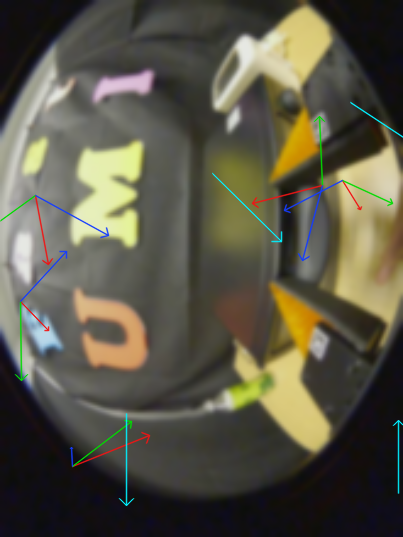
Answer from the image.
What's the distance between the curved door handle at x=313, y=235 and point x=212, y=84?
approx. 76.8 cm
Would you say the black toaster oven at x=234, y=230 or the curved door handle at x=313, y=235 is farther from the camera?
the black toaster oven
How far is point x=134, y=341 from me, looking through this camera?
approx. 53.2 cm
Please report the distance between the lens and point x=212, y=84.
approx. 44.6 cm
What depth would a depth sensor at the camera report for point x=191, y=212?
approx. 49.8 cm
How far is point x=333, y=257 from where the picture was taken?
approx. 19.4 cm
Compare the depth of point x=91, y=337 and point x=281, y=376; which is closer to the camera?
point x=281, y=376
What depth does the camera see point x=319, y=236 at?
approx. 11.2 cm
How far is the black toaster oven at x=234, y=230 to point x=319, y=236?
approx. 11.7 cm
